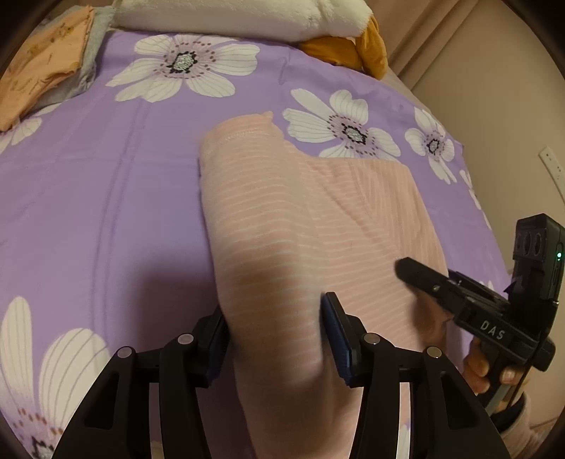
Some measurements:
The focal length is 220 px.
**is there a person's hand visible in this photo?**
yes, on the right

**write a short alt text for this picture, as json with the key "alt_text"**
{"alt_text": "two black grippers holding a pale pink striped garment over a purple floral bedsheet"}

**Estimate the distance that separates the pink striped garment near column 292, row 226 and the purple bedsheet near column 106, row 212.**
That's roughly 0.135 meters.

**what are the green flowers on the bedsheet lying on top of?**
the flowers are white, not green, and they're printed on the sheet

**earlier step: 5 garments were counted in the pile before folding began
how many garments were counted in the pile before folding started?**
5 garments

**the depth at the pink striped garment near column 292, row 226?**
It's about 0.107 meters away.

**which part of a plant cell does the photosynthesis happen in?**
the chloroplast

